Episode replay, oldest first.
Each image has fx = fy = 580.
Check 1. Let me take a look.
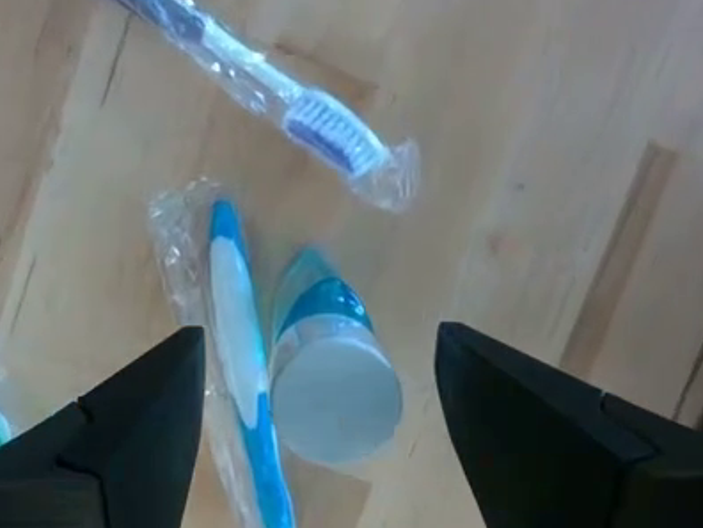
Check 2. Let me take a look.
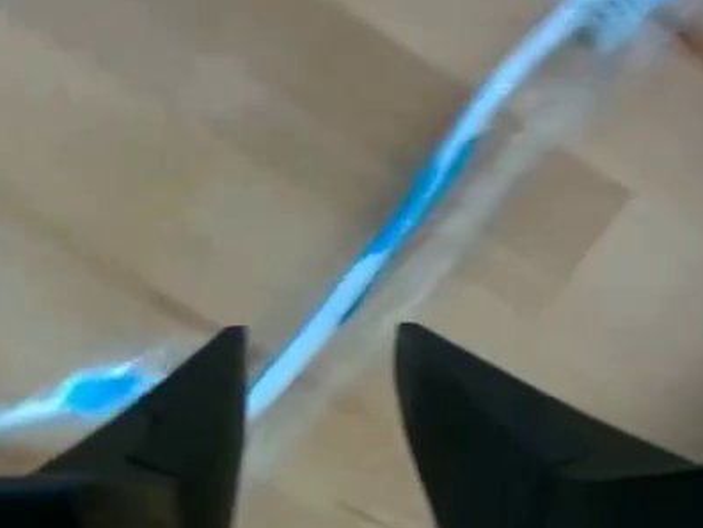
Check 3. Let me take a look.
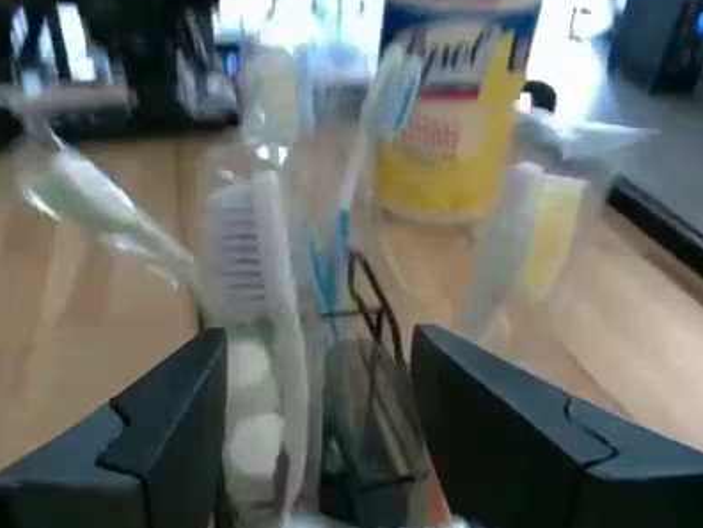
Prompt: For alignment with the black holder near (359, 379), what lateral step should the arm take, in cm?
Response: right by 1.9

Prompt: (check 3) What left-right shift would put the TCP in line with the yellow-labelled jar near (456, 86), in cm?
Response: right by 10.8

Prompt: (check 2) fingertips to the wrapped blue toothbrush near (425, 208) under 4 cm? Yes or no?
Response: no

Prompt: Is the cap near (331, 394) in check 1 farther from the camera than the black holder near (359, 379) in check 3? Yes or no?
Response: no

